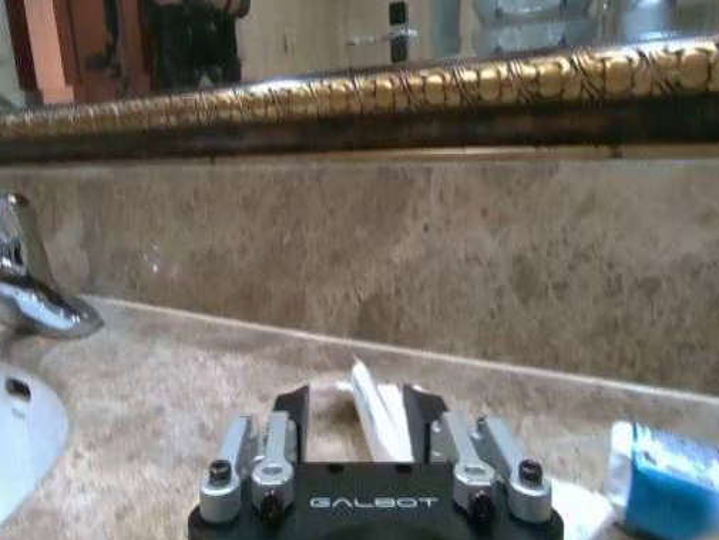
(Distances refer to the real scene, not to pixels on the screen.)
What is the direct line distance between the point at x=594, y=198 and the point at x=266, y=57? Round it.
2.14 m

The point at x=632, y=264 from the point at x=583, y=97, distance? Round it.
0.09 m

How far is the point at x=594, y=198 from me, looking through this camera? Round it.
0.33 m

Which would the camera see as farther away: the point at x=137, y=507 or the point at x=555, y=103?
the point at x=555, y=103

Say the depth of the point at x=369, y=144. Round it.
0.39 m

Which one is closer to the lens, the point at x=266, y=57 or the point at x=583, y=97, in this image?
the point at x=583, y=97

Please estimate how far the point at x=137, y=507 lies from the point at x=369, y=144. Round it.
0.26 m

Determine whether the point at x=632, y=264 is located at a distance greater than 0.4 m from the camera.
nope

